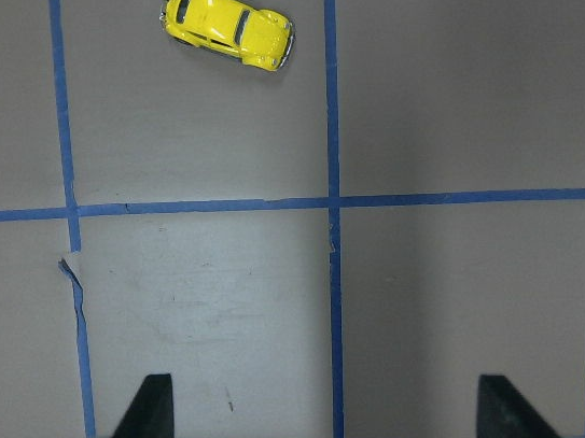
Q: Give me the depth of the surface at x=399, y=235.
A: Approx. 463 mm
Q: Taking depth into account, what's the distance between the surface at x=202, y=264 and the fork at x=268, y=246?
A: Can't see any fork
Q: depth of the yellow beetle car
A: Approx. 409 mm
